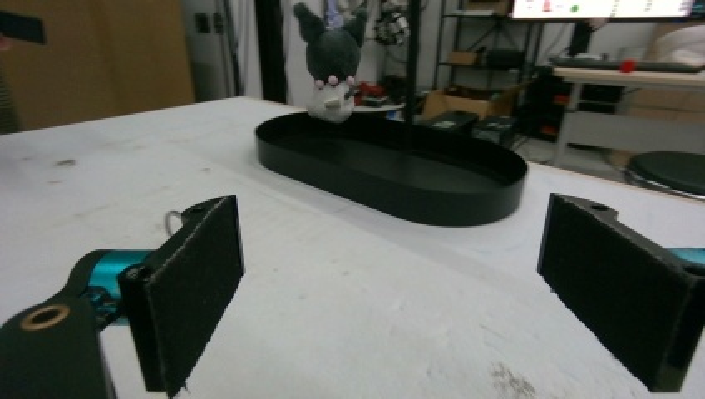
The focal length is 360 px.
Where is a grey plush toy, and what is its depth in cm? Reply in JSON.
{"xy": [333, 45], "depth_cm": 39.7}
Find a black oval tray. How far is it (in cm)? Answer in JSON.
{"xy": [441, 178], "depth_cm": 35.5}
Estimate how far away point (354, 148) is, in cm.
43.4
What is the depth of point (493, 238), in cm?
26.1
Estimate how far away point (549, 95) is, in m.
2.417
